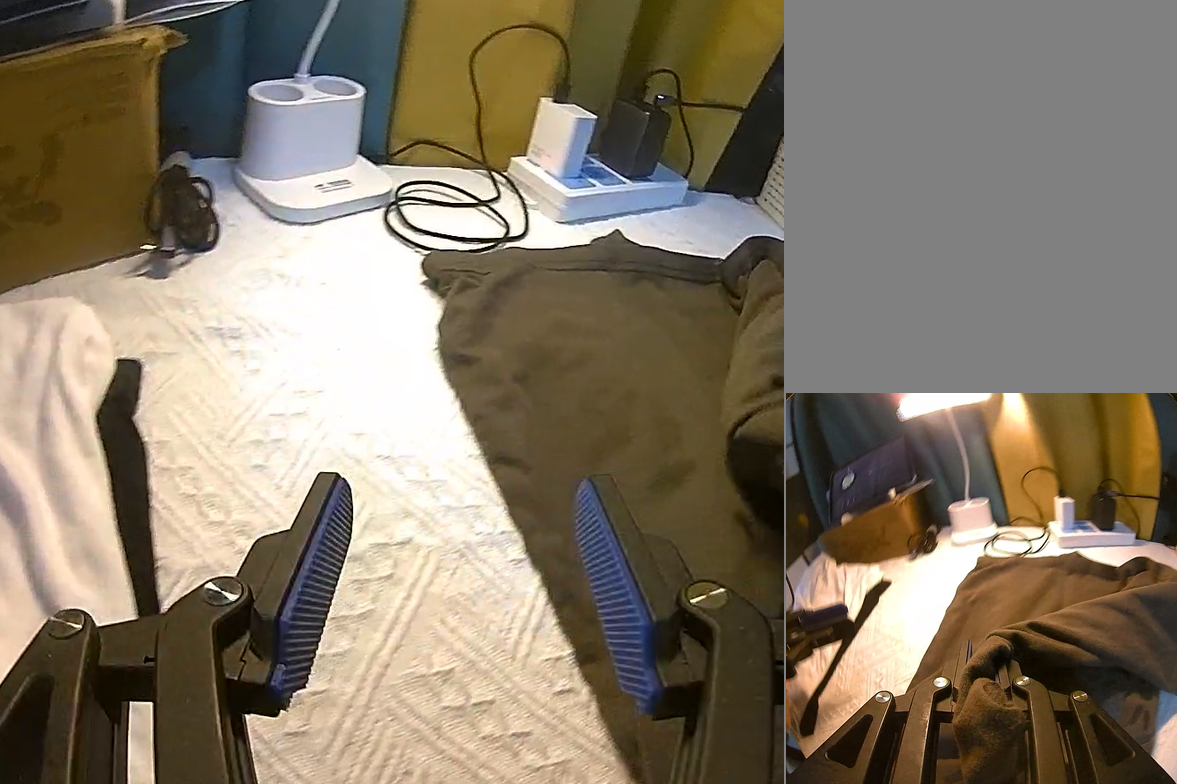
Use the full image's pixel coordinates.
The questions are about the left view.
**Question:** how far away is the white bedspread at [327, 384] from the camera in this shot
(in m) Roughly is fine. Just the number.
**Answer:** 0.26

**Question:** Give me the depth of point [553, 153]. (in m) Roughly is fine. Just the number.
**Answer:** 0.40

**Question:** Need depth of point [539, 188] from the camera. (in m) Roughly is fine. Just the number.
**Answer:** 0.41

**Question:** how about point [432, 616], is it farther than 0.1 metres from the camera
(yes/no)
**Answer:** yes

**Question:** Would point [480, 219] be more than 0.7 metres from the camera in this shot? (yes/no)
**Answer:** no

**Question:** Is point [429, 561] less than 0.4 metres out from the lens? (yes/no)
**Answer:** yes

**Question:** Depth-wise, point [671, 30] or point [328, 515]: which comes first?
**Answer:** point [328, 515]

